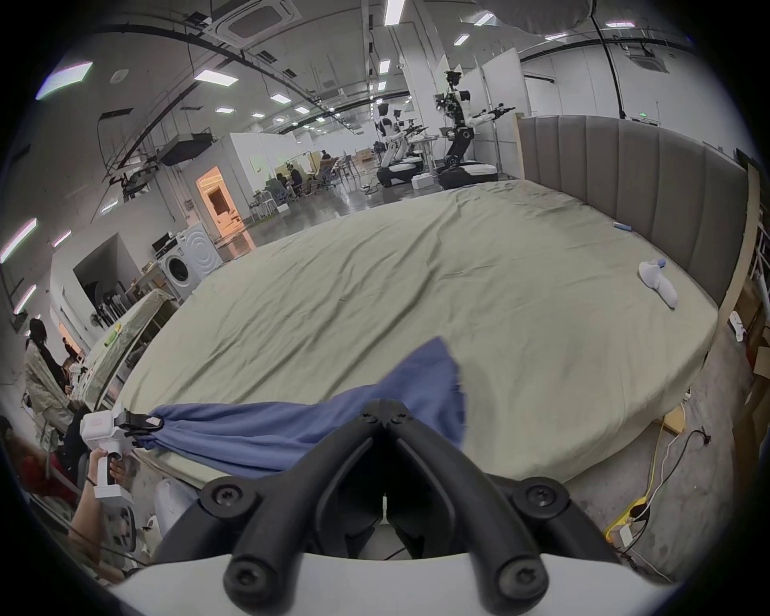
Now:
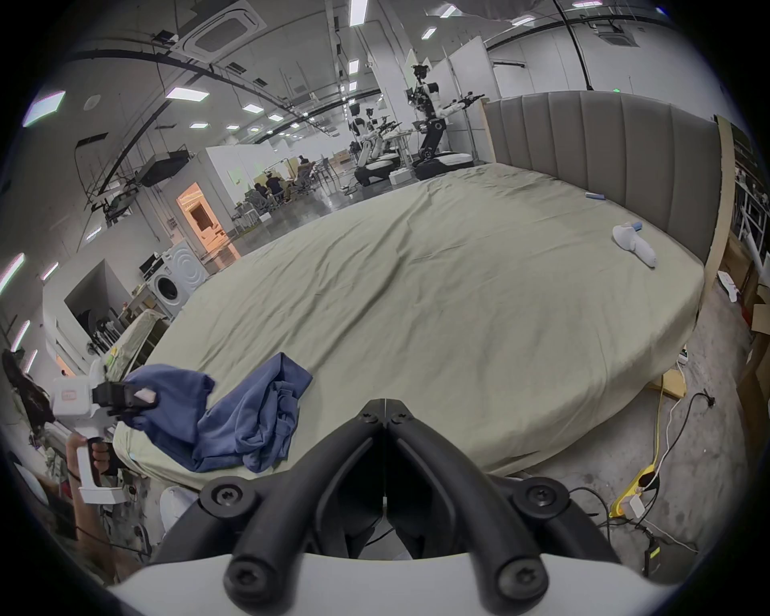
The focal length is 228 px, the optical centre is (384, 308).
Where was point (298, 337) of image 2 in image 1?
[320, 344]
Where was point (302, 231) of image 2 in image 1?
[323, 228]
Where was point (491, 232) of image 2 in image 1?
[523, 254]
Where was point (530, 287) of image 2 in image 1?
[560, 318]
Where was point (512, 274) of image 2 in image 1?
[543, 302]
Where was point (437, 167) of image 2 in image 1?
[462, 176]
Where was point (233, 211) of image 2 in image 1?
[251, 199]
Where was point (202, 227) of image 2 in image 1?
[219, 212]
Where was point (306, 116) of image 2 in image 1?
[332, 111]
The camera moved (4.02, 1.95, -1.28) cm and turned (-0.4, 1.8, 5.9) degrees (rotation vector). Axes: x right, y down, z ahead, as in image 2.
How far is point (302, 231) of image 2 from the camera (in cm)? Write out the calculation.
Same point in image 1: (323, 228)
Lens distortion: small
Corrected for the turn = (323, 228) rotated by (0.4, -1.8, -5.9) degrees = (307, 233)
Shift in x = 307 - 302 = 5 px, too small to triangulate
Depth: about 102.8 cm
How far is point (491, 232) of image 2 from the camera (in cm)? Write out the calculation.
Same point in image 1: (523, 254)
Lens distortion: too large to triangulate
Depth: about 47.3 cm
